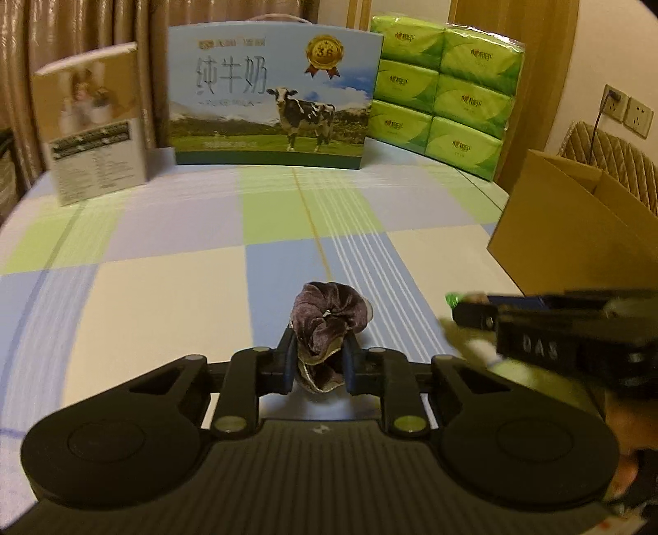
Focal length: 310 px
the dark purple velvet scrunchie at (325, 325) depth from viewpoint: 0.145 meters
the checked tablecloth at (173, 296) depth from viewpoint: 0.222 meters
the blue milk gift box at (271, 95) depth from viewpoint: 0.343 meters
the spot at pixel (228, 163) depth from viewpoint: 0.397 meters
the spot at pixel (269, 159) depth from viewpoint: 0.401 meters
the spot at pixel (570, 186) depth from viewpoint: 0.194 meters
